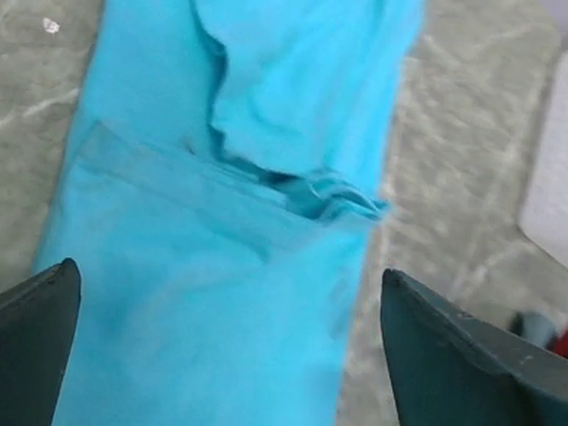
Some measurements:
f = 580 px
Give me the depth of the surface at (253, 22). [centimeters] Approx. 31.1 centimeters
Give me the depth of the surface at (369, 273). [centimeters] Approx. 41.4 centimeters
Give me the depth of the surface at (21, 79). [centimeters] Approx. 24.6 centimeters
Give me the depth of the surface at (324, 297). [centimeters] Approx. 36.5 centimeters
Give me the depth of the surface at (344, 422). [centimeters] Approx. 40.6 centimeters
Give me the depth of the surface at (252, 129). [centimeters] Approx. 31.0 centimeters
